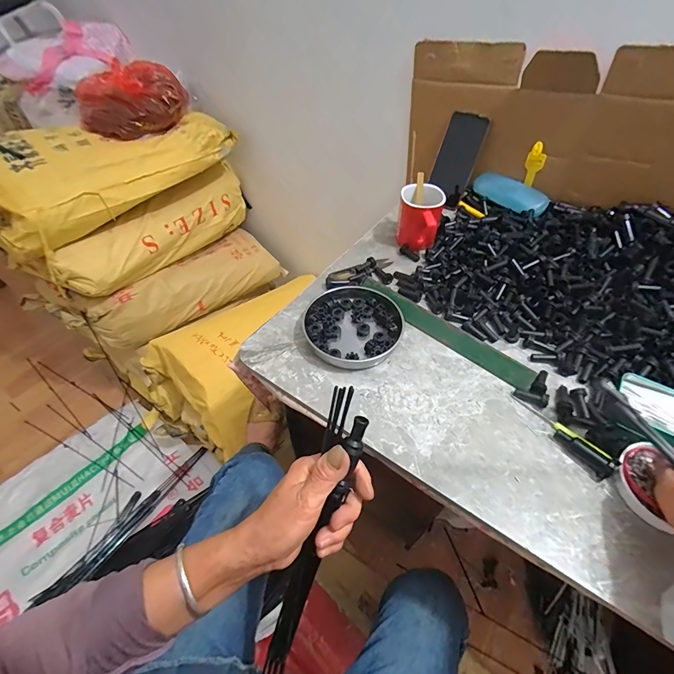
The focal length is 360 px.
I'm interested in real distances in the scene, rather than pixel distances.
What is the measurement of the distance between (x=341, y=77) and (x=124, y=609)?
183.4 centimetres

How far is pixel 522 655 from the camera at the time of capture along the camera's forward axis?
0.893 m

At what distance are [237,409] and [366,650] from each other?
64.2 centimetres

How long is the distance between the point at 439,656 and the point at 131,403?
1373mm

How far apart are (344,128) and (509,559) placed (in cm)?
175.4

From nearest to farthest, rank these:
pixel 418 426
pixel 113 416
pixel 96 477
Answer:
pixel 418 426 < pixel 96 477 < pixel 113 416

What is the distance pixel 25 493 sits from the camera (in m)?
1.217

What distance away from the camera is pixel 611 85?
21.89 inches

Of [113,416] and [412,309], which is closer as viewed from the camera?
[412,309]

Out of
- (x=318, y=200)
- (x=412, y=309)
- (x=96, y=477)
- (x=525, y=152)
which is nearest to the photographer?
(x=412, y=309)

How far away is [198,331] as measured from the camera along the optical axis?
1.125 metres

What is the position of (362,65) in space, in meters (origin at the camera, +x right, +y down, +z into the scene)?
(0.103, -1.091, 1.433)

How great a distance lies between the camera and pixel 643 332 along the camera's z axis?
0.483 metres

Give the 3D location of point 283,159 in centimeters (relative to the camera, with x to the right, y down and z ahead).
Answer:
(-25.0, -82.5, 165.3)

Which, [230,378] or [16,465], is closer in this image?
[230,378]

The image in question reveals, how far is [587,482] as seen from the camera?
388mm

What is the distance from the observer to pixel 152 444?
1.315 meters

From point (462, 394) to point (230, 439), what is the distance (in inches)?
29.77

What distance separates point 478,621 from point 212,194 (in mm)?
1465

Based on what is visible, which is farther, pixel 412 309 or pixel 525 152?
pixel 525 152

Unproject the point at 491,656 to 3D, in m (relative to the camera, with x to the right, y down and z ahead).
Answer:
(0.392, 0.811, 0.905)

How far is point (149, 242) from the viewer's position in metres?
1.026

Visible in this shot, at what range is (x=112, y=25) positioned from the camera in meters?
1.230
